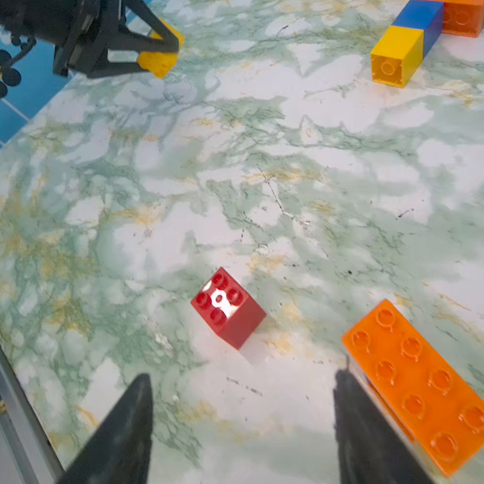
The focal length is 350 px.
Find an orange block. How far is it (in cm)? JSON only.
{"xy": [434, 403], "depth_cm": 15.6}
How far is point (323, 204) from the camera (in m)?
0.294
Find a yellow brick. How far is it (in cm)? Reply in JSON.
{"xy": [395, 57], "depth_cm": 31.5}
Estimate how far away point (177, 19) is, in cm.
56.7
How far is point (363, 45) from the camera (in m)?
0.386
